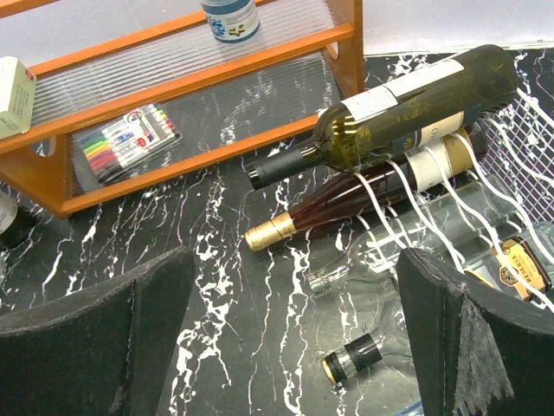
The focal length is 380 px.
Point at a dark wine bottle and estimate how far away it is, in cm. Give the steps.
Pixel: (464, 87)
Edges: (249, 177), (514, 68)
Size in pixels = √((514 - 249)² + (177 - 68)²) = 287 px
True size ≈ 28.9 cm
Distance from the camera = focal length · true size / size in pixels = 380 · 28.9 / 287 = 38.3 cm
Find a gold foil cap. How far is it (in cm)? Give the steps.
Pixel: (275, 230)
Edges: (248, 243), (291, 222)
Size in pixels = √((291 - 248)² + (243 - 222)²) = 48 px
True size ≈ 6.0 cm
Distance from the camera = focal length · true size / size in pixels = 380 · 6.0 / 48 = 47.5 cm
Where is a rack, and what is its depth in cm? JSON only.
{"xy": [165, 62], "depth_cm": 48.7}
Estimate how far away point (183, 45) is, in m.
0.501
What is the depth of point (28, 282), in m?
0.522
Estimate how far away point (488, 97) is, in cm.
37.8
